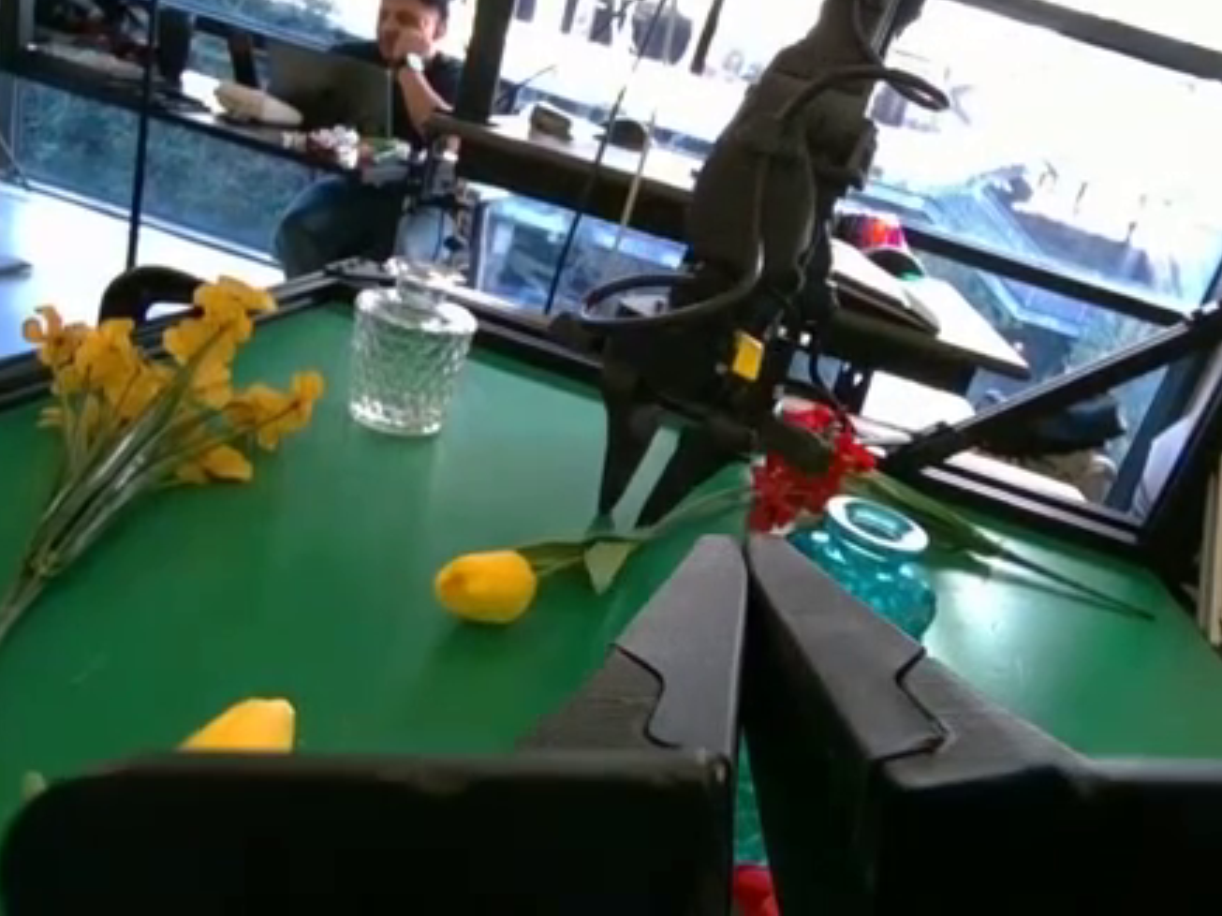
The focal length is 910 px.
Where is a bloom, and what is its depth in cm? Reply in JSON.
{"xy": [484, 580], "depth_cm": 39.0}
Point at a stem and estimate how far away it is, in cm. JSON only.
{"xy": [21, 602], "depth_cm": 32.6}
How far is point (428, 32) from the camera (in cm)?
213.5
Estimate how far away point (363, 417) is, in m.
0.561
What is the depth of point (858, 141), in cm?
50.1
